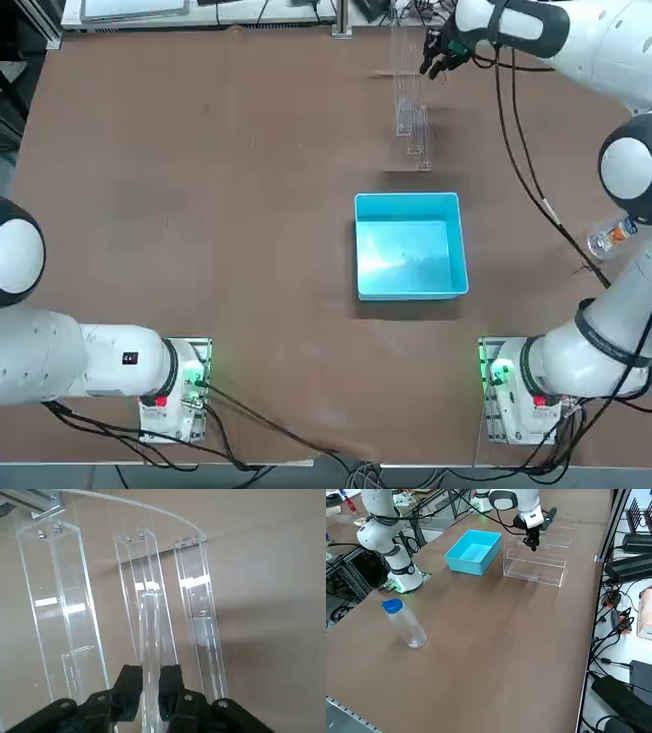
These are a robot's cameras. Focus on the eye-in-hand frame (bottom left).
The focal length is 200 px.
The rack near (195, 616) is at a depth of 13.1 inches.
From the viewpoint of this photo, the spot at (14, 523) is 17.6 inches away.
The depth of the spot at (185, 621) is 13.4 inches.
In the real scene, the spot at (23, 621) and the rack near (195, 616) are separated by 16.3 inches, point to point.
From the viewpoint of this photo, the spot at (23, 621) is 18.5 inches away.
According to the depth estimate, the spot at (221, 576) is 12.4 inches from the camera.
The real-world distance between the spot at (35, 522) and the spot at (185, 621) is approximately 15.5 inches.
